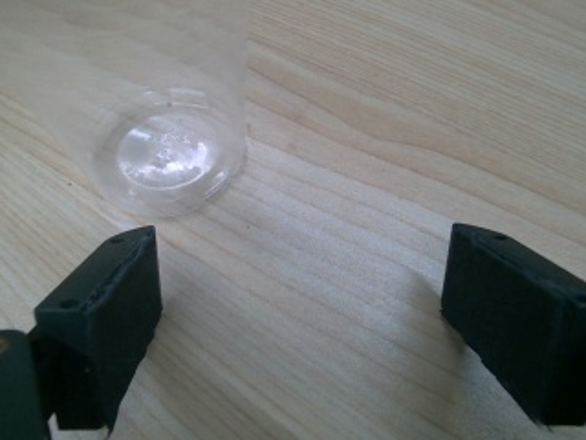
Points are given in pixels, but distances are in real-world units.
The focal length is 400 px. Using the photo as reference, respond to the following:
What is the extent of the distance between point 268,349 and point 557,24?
0.570 feet

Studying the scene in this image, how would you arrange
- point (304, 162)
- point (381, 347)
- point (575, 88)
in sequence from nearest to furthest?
point (381, 347) < point (304, 162) < point (575, 88)

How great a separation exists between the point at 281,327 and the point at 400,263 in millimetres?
37

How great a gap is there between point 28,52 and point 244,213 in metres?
0.113

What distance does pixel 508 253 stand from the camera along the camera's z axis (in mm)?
76

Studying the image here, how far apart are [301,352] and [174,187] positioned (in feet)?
0.196

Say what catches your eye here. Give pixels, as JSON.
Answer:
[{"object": "clear cup", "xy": [174, 154]}]

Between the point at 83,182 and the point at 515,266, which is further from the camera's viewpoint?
the point at 83,182

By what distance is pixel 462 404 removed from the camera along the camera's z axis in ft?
0.311

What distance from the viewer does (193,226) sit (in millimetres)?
114

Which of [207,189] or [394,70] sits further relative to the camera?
[394,70]

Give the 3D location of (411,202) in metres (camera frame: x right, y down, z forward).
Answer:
(0.035, -0.005, 0.122)

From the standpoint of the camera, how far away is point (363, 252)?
0.370 ft

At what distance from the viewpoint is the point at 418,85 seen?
147 millimetres

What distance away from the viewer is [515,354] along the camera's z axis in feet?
0.235

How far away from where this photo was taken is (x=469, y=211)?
12.1cm

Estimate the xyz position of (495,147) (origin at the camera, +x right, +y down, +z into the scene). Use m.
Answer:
(0.066, -0.024, 0.134)

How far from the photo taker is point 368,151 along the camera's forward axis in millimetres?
131
